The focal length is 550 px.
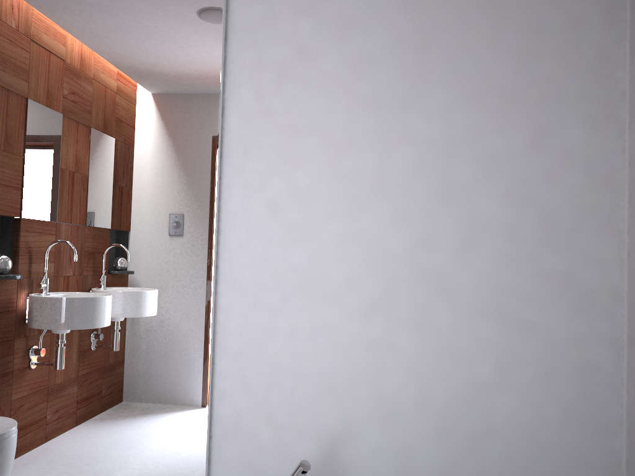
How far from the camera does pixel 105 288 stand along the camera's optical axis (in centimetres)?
151

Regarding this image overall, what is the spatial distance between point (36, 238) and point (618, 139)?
5.16 ft

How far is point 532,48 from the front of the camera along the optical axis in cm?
142

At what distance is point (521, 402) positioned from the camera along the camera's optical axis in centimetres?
139

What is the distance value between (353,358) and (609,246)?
0.71 metres

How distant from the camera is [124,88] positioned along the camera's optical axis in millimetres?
1527

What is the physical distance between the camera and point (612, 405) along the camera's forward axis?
4.46 ft

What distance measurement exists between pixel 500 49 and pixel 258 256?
0.84 m

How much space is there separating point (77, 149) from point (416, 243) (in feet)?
3.18

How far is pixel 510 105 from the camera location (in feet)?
4.66

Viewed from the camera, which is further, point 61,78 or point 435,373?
point 61,78

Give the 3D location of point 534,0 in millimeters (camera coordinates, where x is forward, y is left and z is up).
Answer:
(1425, -563, 616)

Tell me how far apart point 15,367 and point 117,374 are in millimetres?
297

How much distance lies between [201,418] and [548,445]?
2.92ft

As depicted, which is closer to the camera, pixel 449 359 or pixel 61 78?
pixel 449 359

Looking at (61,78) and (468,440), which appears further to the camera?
(61,78)

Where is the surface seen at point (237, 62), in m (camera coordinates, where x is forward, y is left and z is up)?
(1.51, 0.22, 0.48)

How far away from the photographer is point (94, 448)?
149 cm

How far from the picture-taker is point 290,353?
1460mm

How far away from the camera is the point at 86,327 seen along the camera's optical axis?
1.51m

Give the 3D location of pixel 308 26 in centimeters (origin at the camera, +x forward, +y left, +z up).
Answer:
(149, 2, 57)
